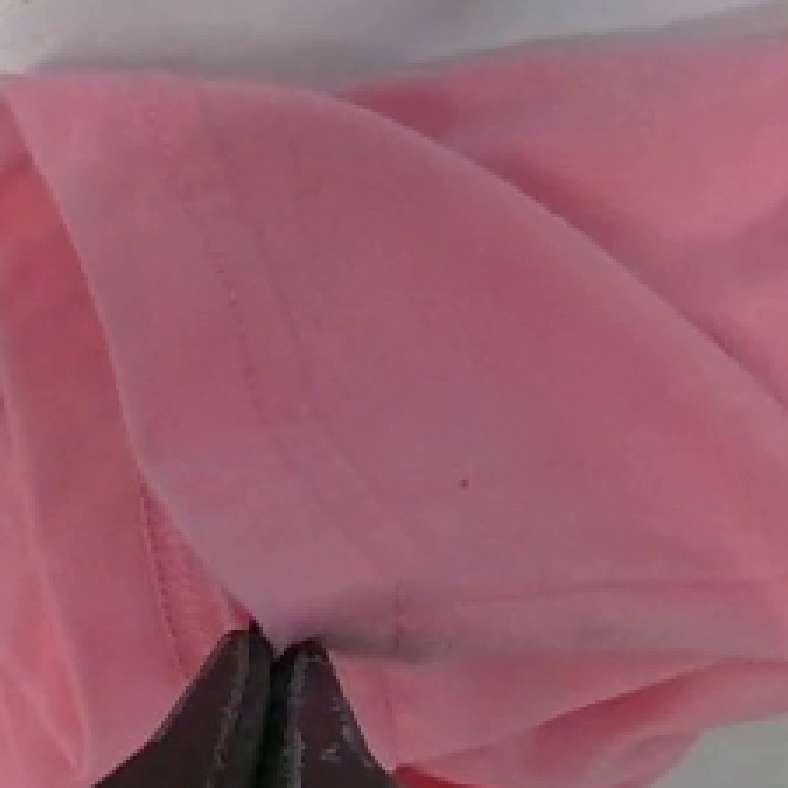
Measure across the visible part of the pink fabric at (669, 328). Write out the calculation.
Actual span ≈ 10.3 cm
Edge pixels: (635, 48), (718, 722)
Span in pixels = √((718 - 635)² + (722 - 48)²) = 679 px
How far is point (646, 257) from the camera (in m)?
0.197
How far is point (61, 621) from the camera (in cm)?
20.6
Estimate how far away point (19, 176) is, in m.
0.187
